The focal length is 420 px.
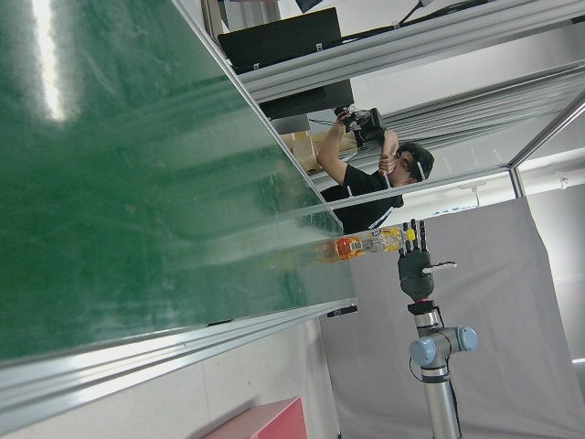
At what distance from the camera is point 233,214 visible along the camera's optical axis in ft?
1.148

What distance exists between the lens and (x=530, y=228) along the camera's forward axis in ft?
5.366

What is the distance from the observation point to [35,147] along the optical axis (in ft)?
0.495

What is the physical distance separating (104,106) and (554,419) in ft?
6.112

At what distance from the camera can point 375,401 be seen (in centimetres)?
167.3

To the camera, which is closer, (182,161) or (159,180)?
(159,180)

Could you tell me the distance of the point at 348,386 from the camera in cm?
170.6

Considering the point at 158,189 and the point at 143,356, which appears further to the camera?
the point at 158,189

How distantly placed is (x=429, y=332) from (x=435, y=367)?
0.462 ft

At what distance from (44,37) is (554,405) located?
188.5cm

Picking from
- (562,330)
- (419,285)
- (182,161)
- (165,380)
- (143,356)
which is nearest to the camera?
(143,356)

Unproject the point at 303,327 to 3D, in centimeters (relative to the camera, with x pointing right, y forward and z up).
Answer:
(3.5, 145.2, -37.3)

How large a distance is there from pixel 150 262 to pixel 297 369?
1.128 metres

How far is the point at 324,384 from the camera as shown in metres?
1.607

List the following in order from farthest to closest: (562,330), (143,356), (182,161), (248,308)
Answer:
(562,330) > (248,308) > (182,161) > (143,356)

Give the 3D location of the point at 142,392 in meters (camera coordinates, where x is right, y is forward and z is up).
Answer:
(-0.184, 0.512, -0.211)

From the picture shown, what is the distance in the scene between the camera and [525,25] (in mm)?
707

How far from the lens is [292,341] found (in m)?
1.258

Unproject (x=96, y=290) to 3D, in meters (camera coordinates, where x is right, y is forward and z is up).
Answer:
(-0.078, 0.167, -0.028)

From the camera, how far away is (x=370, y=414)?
1.672 meters

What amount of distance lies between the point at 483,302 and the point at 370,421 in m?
0.646

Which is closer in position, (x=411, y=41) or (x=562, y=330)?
(x=411, y=41)

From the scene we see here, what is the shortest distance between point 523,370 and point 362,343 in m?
0.600
